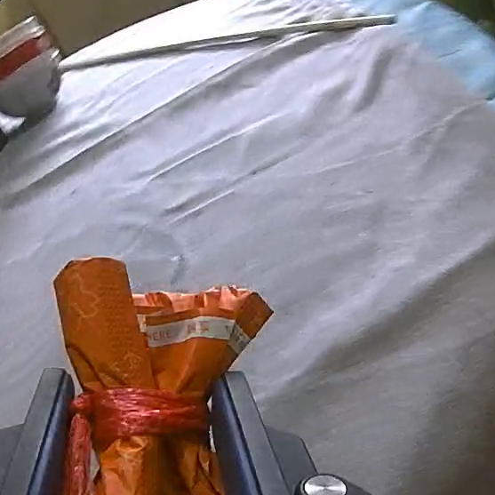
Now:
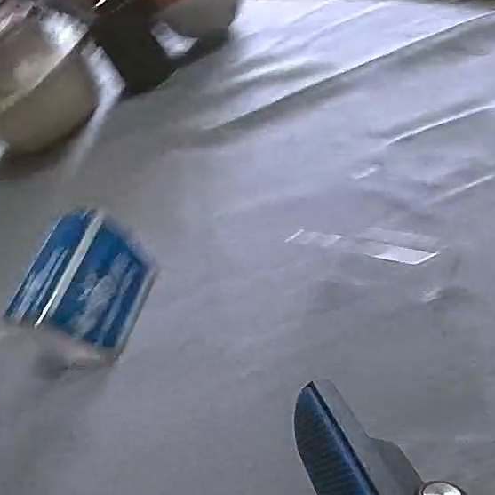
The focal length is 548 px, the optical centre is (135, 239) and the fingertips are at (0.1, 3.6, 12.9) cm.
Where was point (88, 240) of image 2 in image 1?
out of view
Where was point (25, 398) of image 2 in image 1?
out of view
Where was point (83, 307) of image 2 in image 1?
out of view
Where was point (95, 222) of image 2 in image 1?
out of view
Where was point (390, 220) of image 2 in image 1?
[136, 244]
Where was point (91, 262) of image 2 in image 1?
out of view
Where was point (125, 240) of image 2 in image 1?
out of view
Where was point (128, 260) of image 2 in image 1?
out of view
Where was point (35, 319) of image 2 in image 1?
out of view
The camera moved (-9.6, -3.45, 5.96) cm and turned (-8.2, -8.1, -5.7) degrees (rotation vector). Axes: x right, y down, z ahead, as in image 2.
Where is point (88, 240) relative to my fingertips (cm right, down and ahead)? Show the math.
Match in image 1: out of view, so can't triangulate
Depth by eye ≈ 35.7 cm
Right of the camera = (x − centre x) × depth ÷ focal length = (88 − 135) × 35.7 ÷ 548 = -3.1 cm
Down from the camera = (y − centre y) × depth ÷ focal length = (240 − 239) × 35.7 ÷ 548 = 0.1 cm
From the fingertips = (right, down, depth) − fingertips = (-3.1, 0.1, 35.7) − (0.1, 3.6, 12.9) = (-3.2, -3.5, 22.8) cm
Is that point where the fingertips would close? no
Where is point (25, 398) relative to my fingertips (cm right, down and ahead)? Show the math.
Match in image 1: out of view, so can't triangulate
Depth by eye ≈ 35.3 cm
Right of the camera ≈ -7.4 cm
Down from the camera ≈ 10.7 cm
From the fingertips = (right, down, depth) − fingertips = (-7.4, 10.7, 35.3) − (0.1, 3.6, 12.9) = (-7.5, 7.1, 22.4) cm
Is that point where the fingertips would close? no
